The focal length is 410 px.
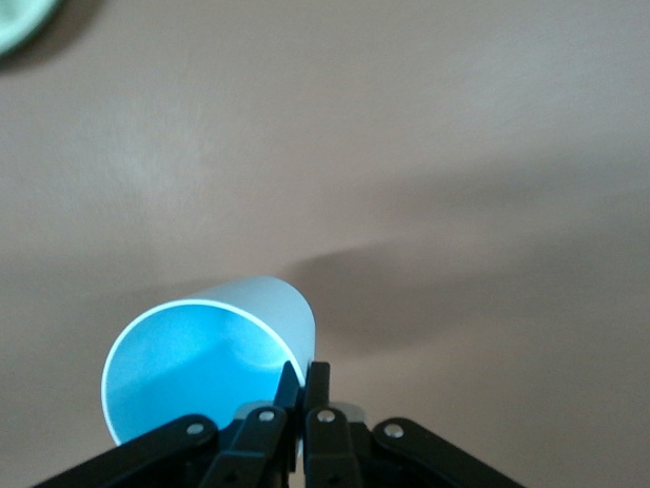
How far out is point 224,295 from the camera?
0.534 ft

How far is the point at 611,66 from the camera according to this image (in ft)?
0.856

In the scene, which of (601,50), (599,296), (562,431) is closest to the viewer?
(601,50)

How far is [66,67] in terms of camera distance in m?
0.262

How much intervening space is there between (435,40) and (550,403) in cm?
27.5

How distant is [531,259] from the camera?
0.285 metres

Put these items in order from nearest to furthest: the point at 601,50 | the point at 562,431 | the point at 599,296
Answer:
the point at 601,50
the point at 599,296
the point at 562,431

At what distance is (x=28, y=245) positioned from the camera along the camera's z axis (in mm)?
284

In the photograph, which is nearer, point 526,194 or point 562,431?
point 526,194

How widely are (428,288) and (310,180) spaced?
11.2 centimetres

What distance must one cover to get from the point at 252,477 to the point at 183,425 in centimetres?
3.4

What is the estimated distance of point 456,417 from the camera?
0.308 m

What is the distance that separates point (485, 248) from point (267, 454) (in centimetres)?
23.1

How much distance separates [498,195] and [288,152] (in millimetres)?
146

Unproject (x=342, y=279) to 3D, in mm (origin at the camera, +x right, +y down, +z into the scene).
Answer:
(13, 25, 288)

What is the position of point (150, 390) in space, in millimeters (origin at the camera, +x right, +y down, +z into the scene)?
(-71, 60, 166)

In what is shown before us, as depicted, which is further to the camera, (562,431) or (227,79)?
(562,431)

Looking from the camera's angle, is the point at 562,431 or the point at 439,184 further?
the point at 562,431

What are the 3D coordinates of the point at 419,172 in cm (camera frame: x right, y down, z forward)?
(6.4, -4.8, 27.4)

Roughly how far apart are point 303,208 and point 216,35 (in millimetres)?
122

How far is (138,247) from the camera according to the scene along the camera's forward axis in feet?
0.932

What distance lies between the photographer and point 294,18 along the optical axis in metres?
0.257

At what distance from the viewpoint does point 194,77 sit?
264 mm
